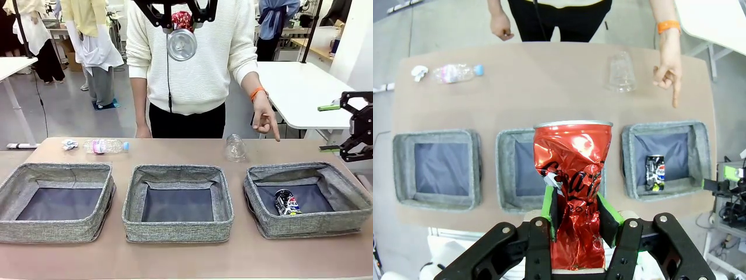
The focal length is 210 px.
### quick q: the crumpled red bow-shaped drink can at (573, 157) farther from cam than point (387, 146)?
No

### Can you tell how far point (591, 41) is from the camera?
About 1.607 meters

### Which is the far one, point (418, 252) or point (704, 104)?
Point (418, 252)

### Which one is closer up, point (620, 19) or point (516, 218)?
Point (516, 218)

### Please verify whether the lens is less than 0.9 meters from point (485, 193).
Yes

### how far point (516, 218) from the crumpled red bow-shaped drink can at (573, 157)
About 0.548 meters

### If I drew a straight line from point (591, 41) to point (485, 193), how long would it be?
About 1.500 meters

